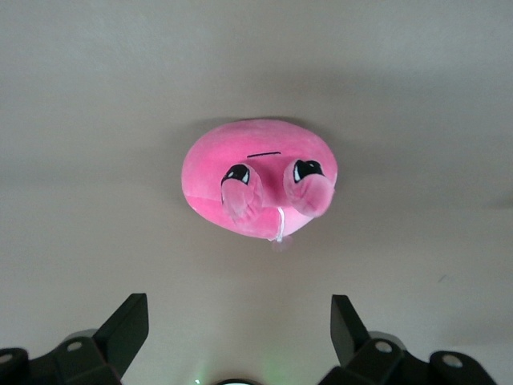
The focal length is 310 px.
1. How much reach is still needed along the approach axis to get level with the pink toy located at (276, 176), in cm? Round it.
15 cm
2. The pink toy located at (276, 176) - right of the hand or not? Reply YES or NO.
YES
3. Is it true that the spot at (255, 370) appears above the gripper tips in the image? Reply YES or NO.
NO
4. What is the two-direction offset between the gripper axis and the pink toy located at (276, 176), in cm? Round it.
right by 3 cm, up by 7 cm
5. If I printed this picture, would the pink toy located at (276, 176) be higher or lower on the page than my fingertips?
higher
